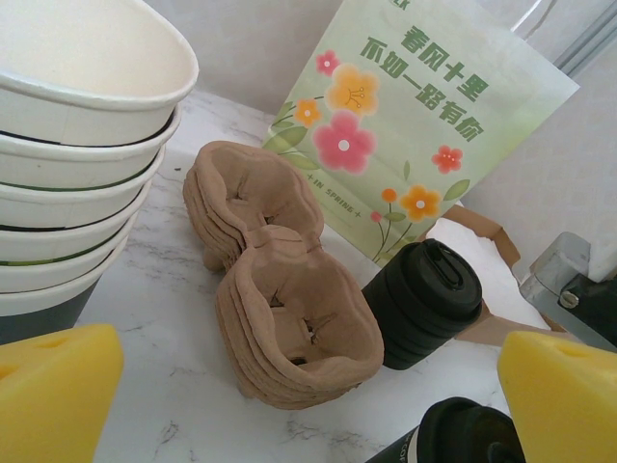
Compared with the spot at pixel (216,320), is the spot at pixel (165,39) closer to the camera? Yep.
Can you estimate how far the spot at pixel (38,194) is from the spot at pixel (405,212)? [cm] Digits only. 36.4
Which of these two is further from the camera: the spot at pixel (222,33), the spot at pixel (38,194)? spot at pixel (222,33)
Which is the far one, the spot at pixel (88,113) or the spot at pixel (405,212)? spot at pixel (405,212)
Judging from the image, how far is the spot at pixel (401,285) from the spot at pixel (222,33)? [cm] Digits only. 40.0
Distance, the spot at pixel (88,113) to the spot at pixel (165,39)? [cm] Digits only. 6.3
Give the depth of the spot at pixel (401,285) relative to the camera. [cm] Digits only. 32.2
